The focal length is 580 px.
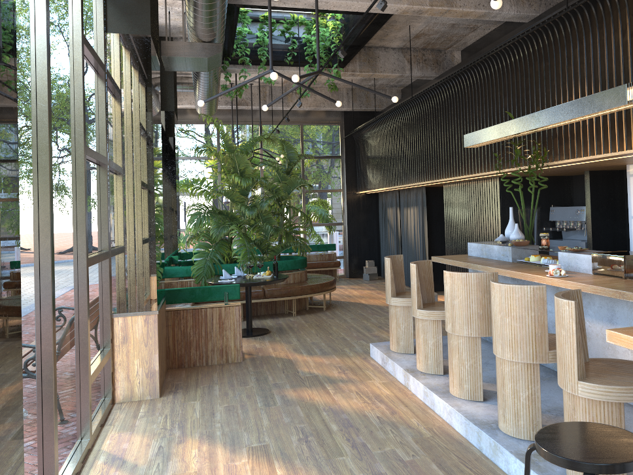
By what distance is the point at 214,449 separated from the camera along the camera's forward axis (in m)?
4.22

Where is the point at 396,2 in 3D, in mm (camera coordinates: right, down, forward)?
(913, -2705, 6481)

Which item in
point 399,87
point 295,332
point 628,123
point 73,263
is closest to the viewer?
point 73,263

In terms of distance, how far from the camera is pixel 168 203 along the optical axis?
9.30 metres

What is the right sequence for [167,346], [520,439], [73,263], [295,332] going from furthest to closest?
1. [295,332]
2. [167,346]
3. [73,263]
4. [520,439]

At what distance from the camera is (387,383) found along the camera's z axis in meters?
5.48

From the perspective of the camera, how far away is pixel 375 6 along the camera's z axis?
651 centimetres

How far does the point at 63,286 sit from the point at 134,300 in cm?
151

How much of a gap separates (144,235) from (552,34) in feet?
14.7

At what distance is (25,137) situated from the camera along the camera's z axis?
3.13 m

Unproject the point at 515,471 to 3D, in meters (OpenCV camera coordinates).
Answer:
(1.17, 1.36, 3.40)

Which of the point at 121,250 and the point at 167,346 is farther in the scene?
the point at 167,346

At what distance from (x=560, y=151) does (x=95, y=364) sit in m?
4.69

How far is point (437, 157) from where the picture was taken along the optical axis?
354 inches

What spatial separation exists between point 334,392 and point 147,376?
1674 mm

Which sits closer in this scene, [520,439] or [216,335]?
[520,439]

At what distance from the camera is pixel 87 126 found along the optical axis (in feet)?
15.5

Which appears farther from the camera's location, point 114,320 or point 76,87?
point 114,320

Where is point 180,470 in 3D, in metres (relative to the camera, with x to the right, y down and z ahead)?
(-0.85, 1.48, 3.92)

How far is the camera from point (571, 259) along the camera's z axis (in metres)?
4.69

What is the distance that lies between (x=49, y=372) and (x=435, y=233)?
860 centimetres

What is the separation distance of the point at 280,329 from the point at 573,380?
18.7 feet

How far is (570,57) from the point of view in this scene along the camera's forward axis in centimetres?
550
